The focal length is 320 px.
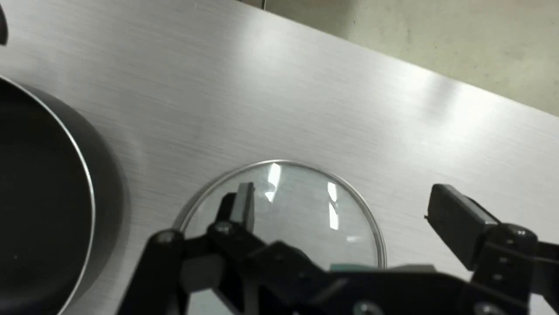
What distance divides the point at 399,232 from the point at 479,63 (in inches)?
52.74

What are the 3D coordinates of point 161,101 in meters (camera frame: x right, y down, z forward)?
(-0.134, -0.064, 0.360)

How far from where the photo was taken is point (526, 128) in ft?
1.399

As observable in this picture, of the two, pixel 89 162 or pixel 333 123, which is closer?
pixel 89 162

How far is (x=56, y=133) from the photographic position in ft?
1.111

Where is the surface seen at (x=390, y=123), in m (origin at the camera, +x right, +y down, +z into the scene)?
(0.136, -0.044, 0.399)

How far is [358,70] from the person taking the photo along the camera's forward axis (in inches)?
15.50

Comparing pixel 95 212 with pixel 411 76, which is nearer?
pixel 95 212

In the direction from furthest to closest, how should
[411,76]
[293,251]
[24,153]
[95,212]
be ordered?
[411,76], [24,153], [95,212], [293,251]

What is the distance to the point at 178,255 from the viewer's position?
0.326ft

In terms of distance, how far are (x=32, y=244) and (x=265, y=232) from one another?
0.244 meters

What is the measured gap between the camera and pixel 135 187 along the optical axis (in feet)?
1.169

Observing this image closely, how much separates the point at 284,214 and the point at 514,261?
0.295 metres

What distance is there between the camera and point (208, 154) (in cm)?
36.8

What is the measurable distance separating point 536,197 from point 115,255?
0.530m

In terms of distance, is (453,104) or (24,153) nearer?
(24,153)

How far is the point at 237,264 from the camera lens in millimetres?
99

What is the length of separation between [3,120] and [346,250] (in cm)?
39.9

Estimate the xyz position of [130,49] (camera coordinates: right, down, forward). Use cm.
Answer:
(-16.7, -12.1, 35.5)

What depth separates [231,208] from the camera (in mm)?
135

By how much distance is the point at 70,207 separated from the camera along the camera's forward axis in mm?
342

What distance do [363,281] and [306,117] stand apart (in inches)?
11.99

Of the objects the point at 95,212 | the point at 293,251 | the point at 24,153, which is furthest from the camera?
the point at 24,153
